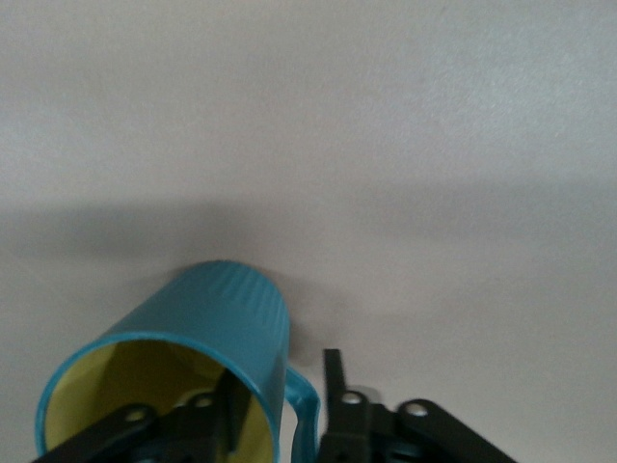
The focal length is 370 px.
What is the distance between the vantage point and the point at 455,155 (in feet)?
0.640

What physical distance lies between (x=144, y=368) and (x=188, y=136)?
11.9cm

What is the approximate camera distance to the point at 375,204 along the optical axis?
201mm

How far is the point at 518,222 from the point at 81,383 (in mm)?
221

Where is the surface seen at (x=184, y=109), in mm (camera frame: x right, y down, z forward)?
(-64, -63, 189)

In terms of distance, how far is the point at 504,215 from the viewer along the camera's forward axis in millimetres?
201

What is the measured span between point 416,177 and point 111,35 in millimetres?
170

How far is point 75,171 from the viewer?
0.644 ft

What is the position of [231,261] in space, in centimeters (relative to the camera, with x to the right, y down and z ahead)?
(-4.4, 1.6, 20.6)

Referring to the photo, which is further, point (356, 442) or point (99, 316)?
point (99, 316)

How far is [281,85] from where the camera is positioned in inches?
7.33

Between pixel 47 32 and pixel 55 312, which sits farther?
pixel 55 312

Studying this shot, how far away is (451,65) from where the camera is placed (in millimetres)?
187

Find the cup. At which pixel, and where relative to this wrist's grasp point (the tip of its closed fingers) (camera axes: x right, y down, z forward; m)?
(217,313), offset (-0.026, -0.028, -0.016)

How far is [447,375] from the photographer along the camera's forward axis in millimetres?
220

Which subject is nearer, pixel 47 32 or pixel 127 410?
pixel 127 410

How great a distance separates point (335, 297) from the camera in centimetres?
21.1

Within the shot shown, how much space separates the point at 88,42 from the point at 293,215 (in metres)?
0.133

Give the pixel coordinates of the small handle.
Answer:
(307, 410)
